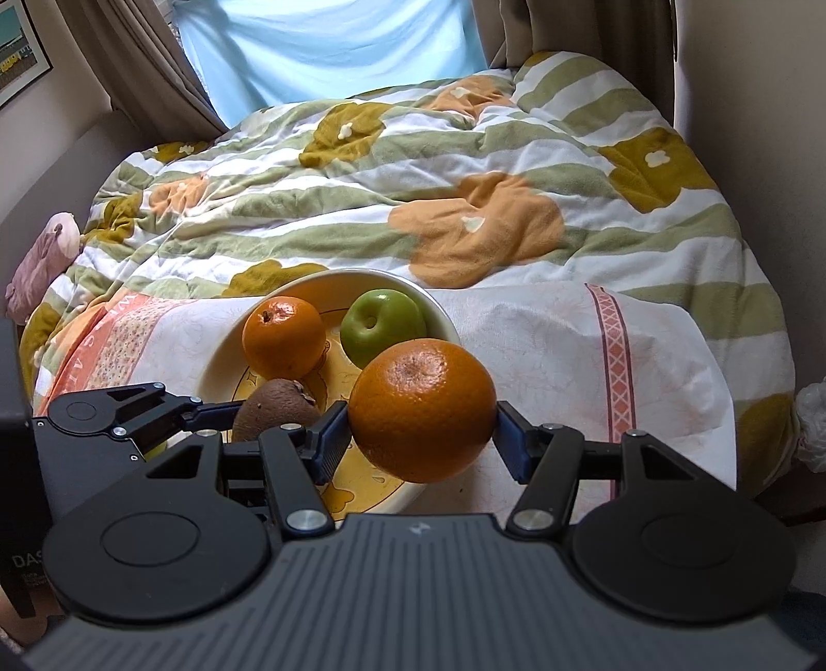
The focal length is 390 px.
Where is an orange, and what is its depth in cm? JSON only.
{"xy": [423, 404], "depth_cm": 11.5}
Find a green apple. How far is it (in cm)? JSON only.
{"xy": [382, 318], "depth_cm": 22.1}
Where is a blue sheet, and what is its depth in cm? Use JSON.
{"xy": [256, 54], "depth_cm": 116.0}
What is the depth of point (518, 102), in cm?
84.3
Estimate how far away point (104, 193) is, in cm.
102.3
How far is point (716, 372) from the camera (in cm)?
17.9
